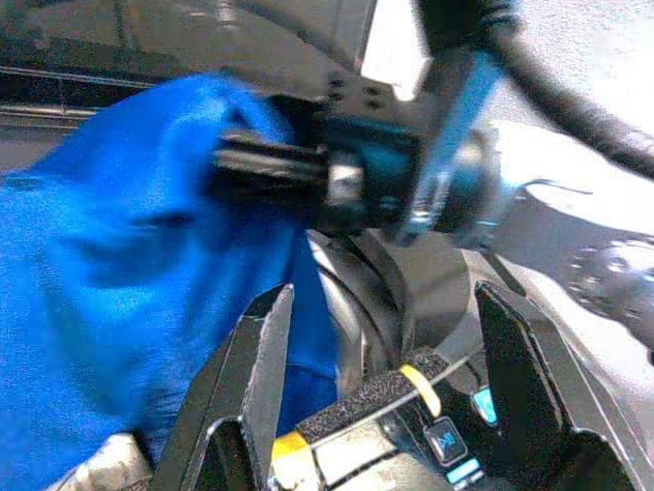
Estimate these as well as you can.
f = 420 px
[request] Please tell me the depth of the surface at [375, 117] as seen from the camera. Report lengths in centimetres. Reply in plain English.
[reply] About 14.2 centimetres.
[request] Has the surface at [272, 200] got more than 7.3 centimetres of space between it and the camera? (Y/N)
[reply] Y.
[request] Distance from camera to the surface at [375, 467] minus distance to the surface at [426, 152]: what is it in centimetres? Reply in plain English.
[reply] It's 4.3 centimetres farther away.
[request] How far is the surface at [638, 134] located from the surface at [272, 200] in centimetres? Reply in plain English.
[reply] Straight line: 11.6 centimetres.
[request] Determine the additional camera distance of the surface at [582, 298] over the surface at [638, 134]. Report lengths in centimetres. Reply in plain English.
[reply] It's 9.5 centimetres farther away.
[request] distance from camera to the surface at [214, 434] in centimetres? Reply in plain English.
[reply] Roughly 6.6 centimetres from the viewpoint.
